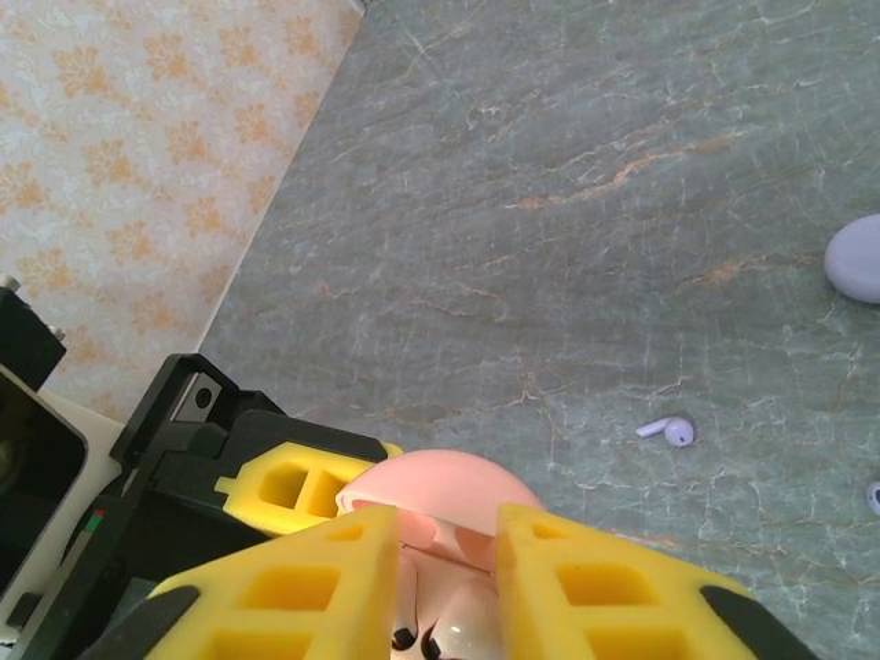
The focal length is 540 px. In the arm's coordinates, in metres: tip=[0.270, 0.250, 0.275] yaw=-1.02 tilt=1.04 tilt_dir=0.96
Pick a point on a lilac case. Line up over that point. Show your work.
Lilac case: pixel (855, 259)
Spot straight below the gripper: (463, 530)
Error right in the picture: about 0.102 m
Error up in the picture: about 0.147 m
Picture right, in the arm's axes = (cos(yaw), sin(yaw)) = (cos(-1.02), sin(-1.02)) = (0.523, -0.852)
Picture up, in the arm's axes = (-sin(yaw), cos(yaw)) = (0.852, 0.523)
Move = error right * picture right + error up * picture up = 0.102 * (0.523, -0.852) + 0.147 * (0.852, 0.523) = (0.179, -0.010) m
Target = tip + move = (0.270, 0.250) + (0.179, -0.010) = (0.449, 0.240) m
Length of the move = sqrt(0.179^2 + (-0.010)^2) = 0.179 m
Lined up already (within 0.02 m)? 0.179 >= 0.02, so no
